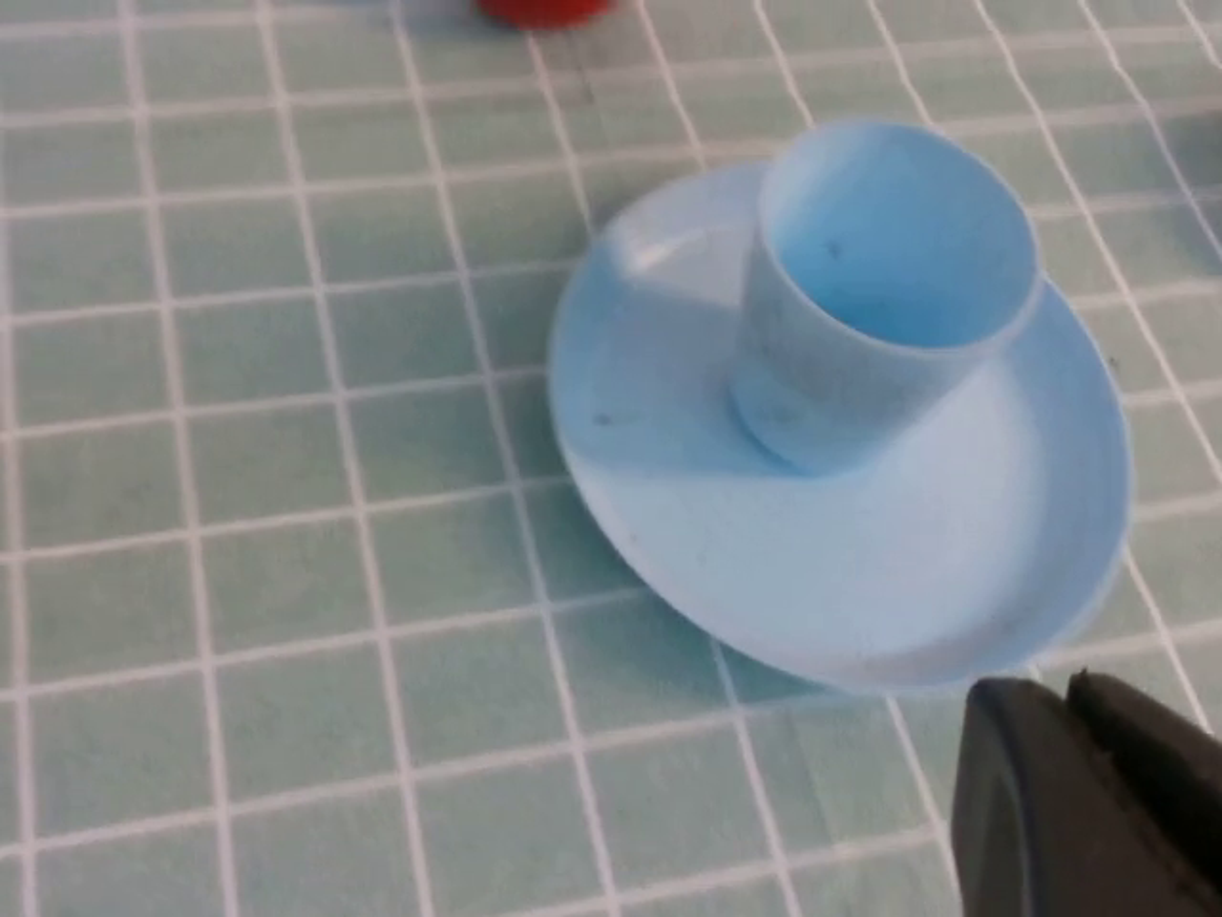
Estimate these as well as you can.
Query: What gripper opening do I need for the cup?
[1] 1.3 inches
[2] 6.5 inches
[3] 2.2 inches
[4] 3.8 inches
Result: 4
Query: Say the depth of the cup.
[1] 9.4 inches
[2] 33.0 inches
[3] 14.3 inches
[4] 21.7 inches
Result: 3
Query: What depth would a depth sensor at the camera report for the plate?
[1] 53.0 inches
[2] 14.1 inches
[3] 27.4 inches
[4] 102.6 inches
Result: 2
